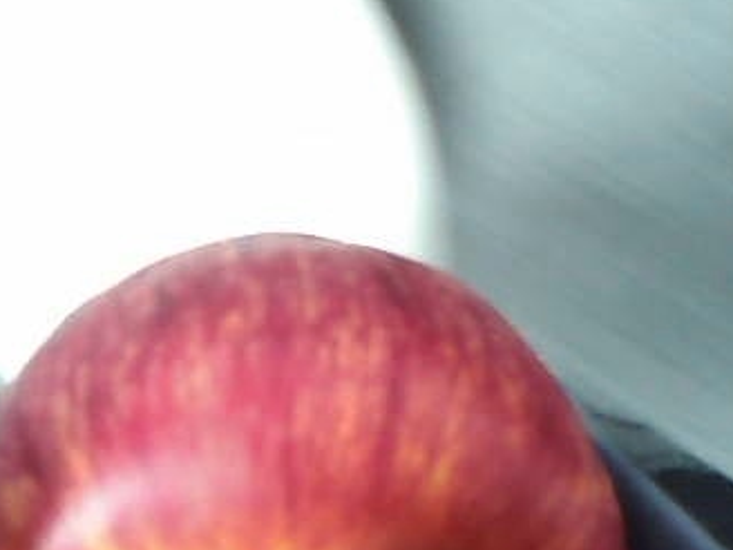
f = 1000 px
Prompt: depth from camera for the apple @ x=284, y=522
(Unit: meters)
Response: 0.079 m

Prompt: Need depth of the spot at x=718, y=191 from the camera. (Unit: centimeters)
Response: 21.2 cm

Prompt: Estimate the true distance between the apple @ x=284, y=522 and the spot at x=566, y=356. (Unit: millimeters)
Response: 145 mm

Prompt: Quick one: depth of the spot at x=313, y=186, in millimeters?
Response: 211 mm

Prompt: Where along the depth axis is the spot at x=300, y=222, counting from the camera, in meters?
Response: 0.215 m

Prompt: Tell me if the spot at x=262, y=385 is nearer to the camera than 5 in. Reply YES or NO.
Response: YES

